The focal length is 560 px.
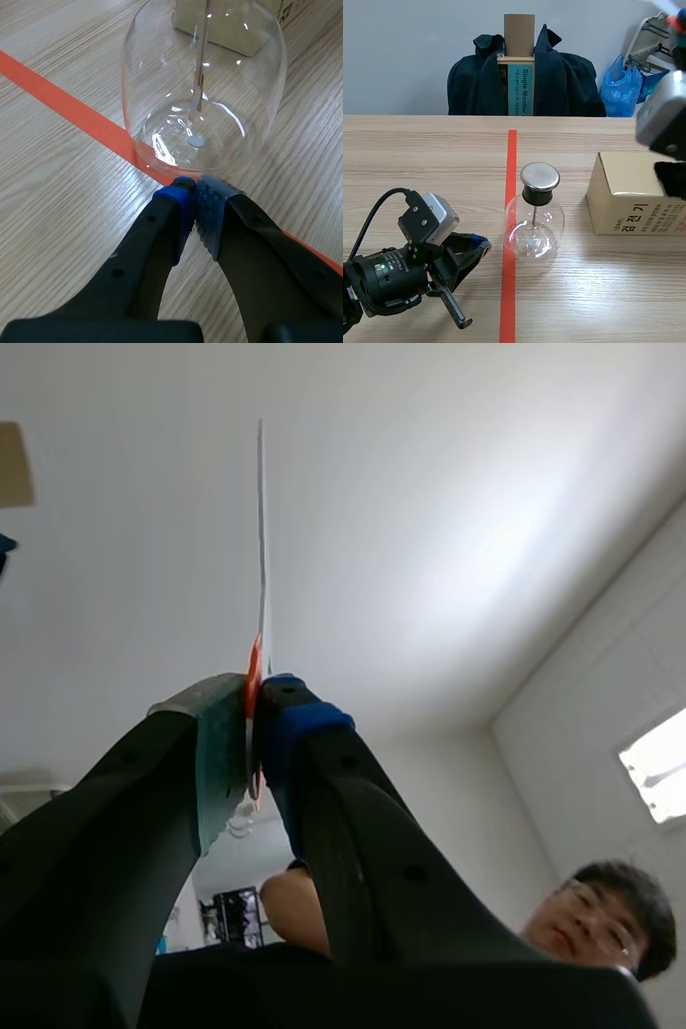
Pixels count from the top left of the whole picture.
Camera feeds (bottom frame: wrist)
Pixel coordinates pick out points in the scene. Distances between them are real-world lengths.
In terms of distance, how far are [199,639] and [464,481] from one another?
768mm

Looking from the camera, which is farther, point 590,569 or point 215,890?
point 215,890

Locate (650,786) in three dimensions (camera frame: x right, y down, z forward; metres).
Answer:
(0.925, 0.303, 1.728)

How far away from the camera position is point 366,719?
7.132ft

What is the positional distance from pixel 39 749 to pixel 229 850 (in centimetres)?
98.0

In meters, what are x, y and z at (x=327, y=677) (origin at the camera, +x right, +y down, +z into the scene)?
(-0.056, -0.031, 1.820)

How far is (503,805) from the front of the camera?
2.461m

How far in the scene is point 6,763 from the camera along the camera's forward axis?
5.749 feet

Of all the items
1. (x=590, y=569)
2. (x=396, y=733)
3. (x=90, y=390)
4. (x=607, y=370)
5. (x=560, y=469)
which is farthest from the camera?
(x=396, y=733)

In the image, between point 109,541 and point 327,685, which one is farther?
point 327,685

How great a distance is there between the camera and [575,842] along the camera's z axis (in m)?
2.147

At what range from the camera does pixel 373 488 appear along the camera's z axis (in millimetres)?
1176

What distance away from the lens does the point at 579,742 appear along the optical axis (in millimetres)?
1997

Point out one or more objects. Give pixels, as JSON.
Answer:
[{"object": "thin strip", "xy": [262, 529]}, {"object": "person", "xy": [586, 916]}]

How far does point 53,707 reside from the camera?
1.567 meters

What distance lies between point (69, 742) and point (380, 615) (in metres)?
1.074

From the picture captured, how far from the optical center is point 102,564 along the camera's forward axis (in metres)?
1.158

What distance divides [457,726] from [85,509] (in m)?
1.830
